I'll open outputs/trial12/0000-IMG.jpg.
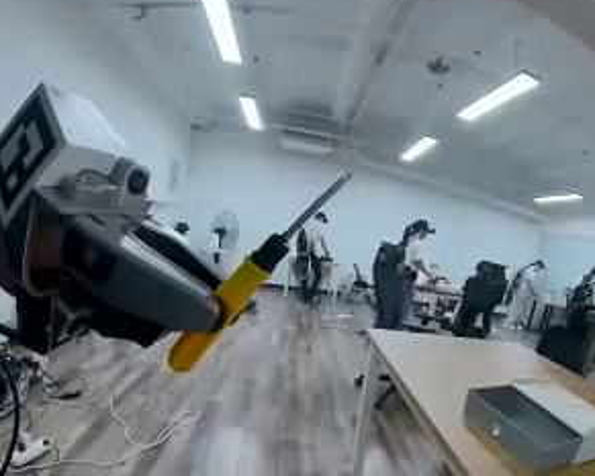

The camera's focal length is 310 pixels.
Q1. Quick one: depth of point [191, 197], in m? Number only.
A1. 6.15

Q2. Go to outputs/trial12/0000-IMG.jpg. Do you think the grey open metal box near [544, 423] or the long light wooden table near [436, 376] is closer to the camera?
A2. grey open metal box

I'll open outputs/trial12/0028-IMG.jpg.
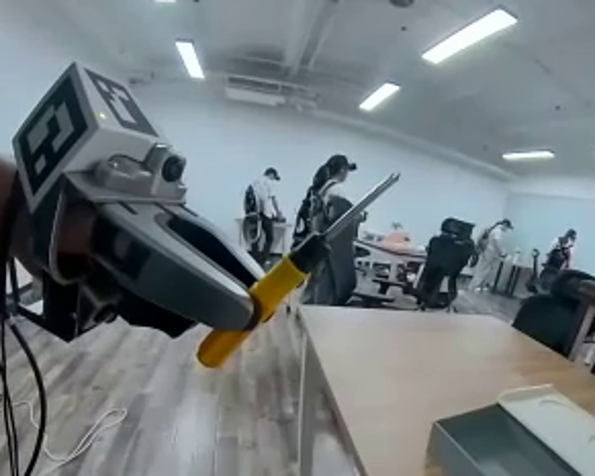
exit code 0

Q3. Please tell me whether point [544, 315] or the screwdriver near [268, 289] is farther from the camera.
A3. point [544, 315]

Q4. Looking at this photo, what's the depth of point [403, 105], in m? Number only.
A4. 5.41

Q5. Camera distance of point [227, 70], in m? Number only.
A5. 5.07

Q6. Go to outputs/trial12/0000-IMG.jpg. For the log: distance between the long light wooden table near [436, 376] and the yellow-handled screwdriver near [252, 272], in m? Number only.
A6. 0.76

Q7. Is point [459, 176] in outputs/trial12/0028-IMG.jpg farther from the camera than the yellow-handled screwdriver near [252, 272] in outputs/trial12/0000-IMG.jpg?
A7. yes

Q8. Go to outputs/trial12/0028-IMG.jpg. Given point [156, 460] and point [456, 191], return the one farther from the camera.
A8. point [456, 191]

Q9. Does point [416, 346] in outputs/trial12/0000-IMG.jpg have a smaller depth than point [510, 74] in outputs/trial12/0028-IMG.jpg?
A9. yes

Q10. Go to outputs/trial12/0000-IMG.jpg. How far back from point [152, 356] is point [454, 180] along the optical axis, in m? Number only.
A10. 3.07

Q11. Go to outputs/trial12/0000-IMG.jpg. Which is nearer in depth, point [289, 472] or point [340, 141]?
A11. point [289, 472]

